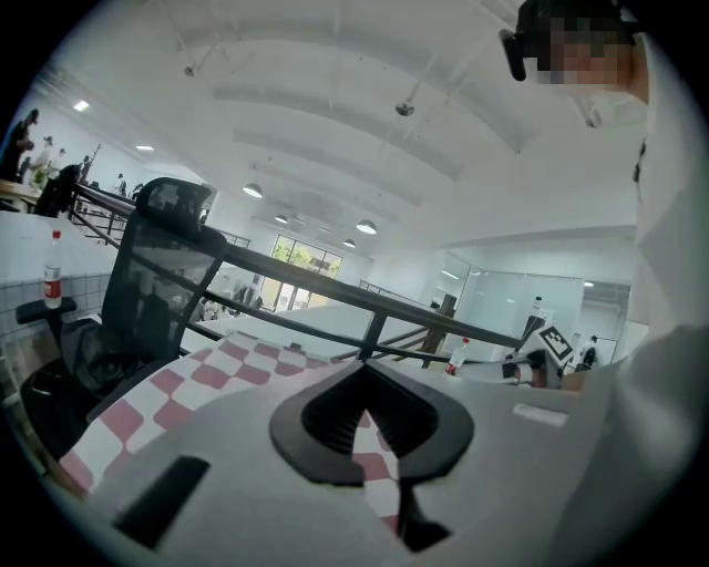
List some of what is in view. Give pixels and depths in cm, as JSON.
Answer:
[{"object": "checked cloth", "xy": [222, 366], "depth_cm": 34.9}]

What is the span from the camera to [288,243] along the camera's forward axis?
5.678 metres

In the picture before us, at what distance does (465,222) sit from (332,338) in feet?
10.145

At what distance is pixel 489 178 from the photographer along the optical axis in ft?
7.069

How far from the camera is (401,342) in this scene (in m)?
2.492

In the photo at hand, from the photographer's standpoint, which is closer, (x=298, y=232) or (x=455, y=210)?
(x=455, y=210)

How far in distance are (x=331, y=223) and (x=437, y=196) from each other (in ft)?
11.607

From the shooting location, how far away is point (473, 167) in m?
2.521

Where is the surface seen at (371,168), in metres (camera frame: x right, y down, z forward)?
(0.305, -2.666, 3.477)

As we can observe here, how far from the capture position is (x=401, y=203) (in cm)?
432.0

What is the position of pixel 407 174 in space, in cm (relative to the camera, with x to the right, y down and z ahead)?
(110.2, -246.4, 334.7)

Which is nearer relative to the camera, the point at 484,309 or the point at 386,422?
the point at 386,422

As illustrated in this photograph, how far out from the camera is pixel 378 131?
8.241 feet

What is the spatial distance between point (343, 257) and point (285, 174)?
3281 mm

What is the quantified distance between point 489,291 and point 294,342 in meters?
4.599

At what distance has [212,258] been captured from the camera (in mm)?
446

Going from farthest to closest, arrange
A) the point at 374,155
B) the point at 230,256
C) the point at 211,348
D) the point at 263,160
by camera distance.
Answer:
the point at 263,160 > the point at 374,155 > the point at 230,256 > the point at 211,348

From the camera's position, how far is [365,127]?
249.7 centimetres
